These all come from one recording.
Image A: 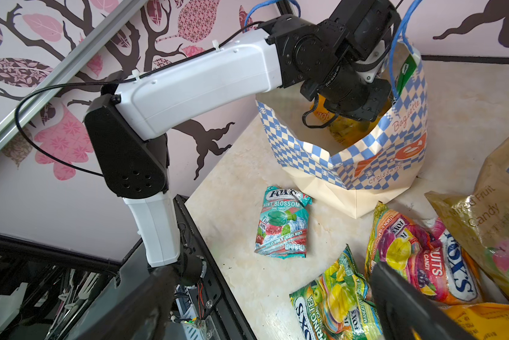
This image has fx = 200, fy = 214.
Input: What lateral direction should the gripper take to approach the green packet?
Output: right
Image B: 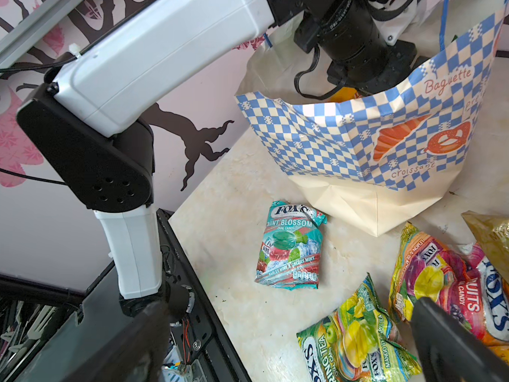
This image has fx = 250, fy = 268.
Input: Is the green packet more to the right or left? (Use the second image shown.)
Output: right
